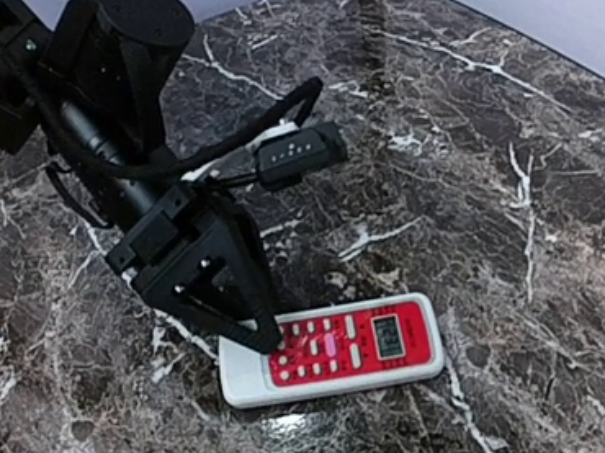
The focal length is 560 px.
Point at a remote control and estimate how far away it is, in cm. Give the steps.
Pixel: (375, 344)
Opposite edges: (221, 369), (438, 333)
Size in pixels = sqrt((438 - 221)**2 + (369 - 333)**2) = 220 px
True size ~ 13.4 cm
Depth = focal length * true size / size in pixels = 560 * 13.4 / 220 = 34.1 cm
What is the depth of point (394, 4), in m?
0.69
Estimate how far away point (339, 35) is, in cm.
63.6
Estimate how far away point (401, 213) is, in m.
0.43
